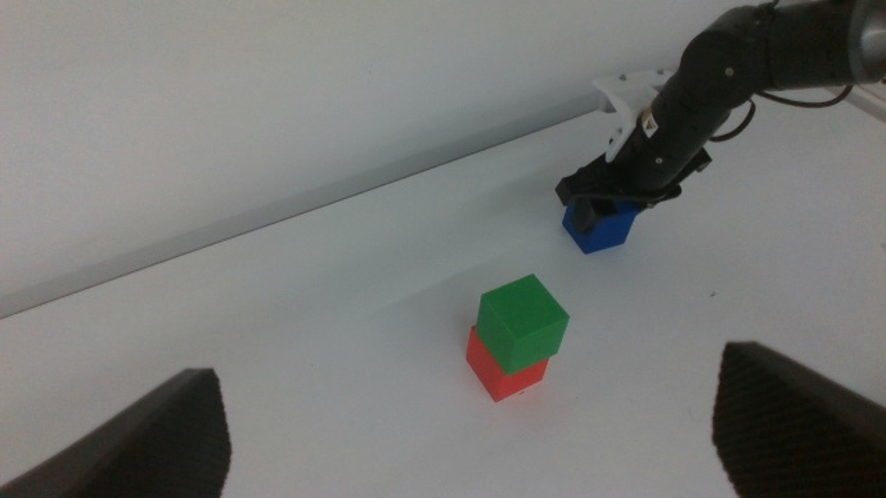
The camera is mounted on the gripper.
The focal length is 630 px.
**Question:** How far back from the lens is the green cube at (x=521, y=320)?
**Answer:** 47.0cm.

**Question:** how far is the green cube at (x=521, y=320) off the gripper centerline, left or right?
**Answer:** 5.5cm right.

